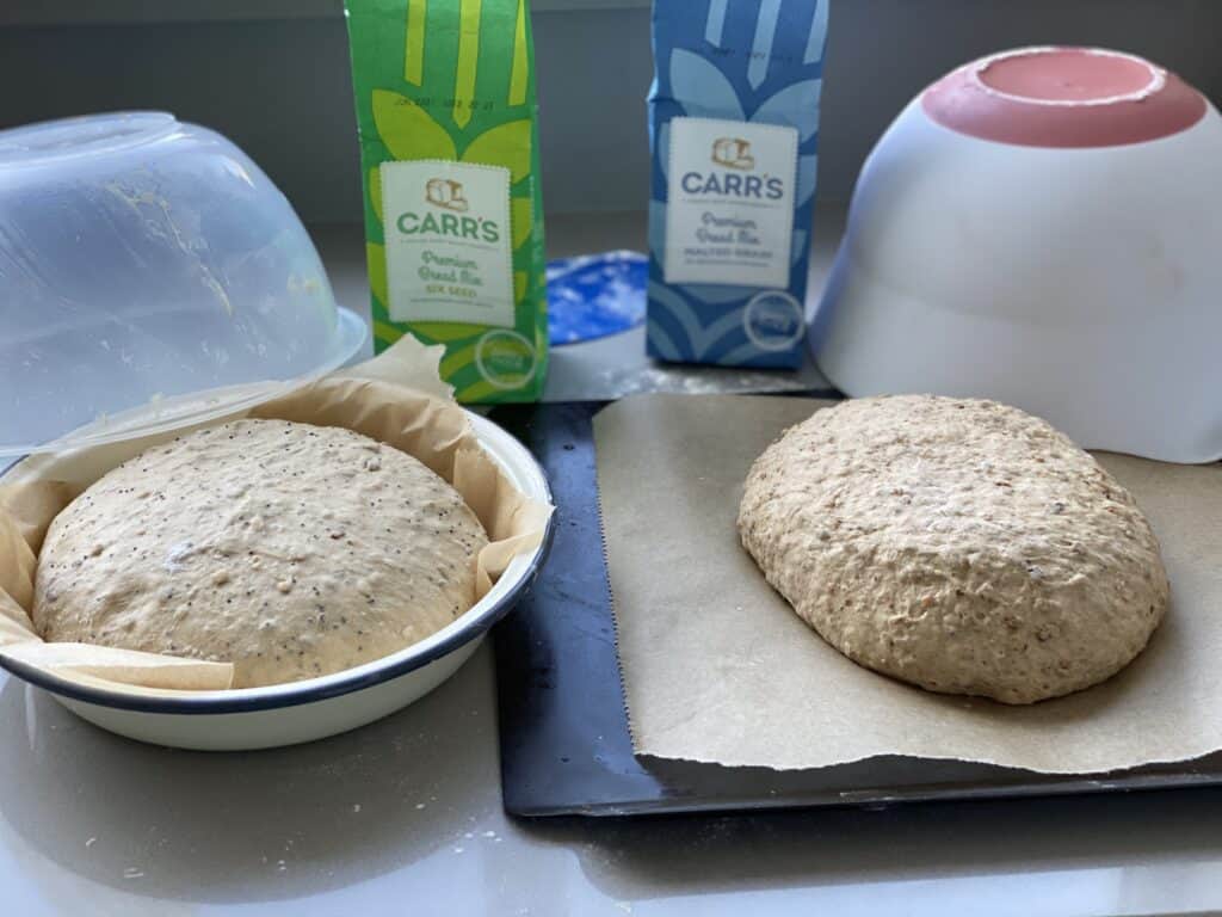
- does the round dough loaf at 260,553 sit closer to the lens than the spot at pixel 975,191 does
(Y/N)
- Y
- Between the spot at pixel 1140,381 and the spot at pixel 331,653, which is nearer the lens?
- Between the spot at pixel 331,653 and the spot at pixel 1140,381, the one that comes first in depth is the spot at pixel 331,653.
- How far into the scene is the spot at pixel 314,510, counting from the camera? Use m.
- Seen from the camera, the spot at pixel 314,510 lies at a depth of 0.863 m.
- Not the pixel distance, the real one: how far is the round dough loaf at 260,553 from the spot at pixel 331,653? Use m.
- The 3D distance between the round dough loaf at 260,553 and the spot at pixel 331,653 comes to 0.059 m.
